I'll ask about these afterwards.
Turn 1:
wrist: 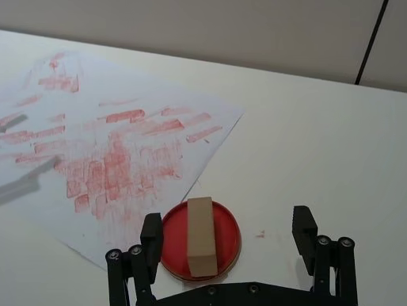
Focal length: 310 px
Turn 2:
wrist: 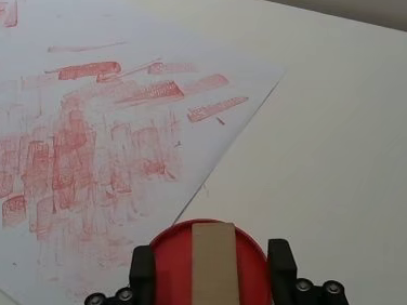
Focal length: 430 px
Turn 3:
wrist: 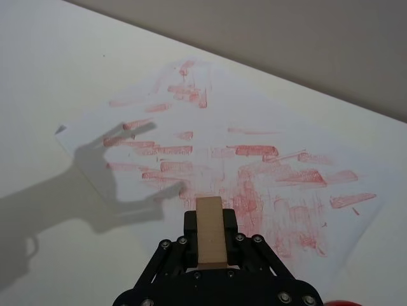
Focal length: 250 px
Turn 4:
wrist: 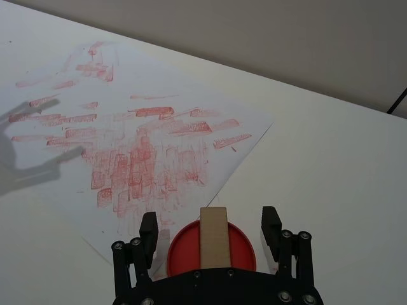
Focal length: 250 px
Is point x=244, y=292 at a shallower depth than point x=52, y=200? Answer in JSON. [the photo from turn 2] {"estimate": true}
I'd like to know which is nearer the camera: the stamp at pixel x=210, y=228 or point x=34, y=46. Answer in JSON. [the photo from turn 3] {"estimate": "stamp at pixel x=210, y=228"}
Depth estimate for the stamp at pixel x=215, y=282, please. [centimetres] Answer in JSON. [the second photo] {"estimate_cm": 16.7}
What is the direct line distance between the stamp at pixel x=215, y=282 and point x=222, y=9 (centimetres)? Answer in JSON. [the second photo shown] {"estimate_cm": 23.1}
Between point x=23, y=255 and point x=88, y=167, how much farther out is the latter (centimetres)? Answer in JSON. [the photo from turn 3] {"estimate_cm": 4.8}
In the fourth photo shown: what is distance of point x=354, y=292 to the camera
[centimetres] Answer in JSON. {"estimate_cm": 17.7}
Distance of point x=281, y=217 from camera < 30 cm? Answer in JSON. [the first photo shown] {"estimate": true}
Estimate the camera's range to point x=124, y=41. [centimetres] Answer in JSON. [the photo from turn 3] {"estimate_cm": 38.3}
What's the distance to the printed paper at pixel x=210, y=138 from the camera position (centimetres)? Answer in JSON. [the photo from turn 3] {"estimate_cm": 26.4}
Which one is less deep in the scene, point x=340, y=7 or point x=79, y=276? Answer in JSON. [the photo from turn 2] {"estimate": "point x=79, y=276"}
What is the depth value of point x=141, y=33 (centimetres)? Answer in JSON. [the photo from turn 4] {"estimate_cm": 37.1}
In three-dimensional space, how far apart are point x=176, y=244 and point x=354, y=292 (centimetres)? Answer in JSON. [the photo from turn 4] {"estimate_cm": 13.2}
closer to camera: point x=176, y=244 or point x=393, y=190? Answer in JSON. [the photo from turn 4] {"estimate": "point x=176, y=244"}
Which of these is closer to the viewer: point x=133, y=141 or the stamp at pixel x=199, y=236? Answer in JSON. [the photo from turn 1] {"estimate": "stamp at pixel x=199, y=236"}
